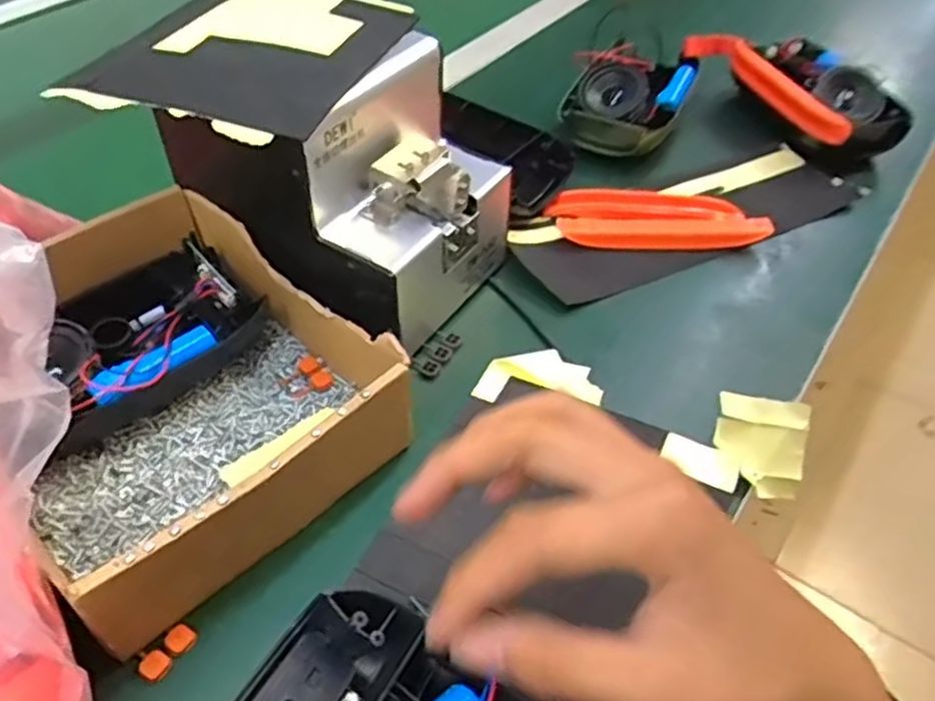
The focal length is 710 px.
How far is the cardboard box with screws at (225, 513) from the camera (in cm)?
37.8
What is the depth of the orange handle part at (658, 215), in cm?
53.0
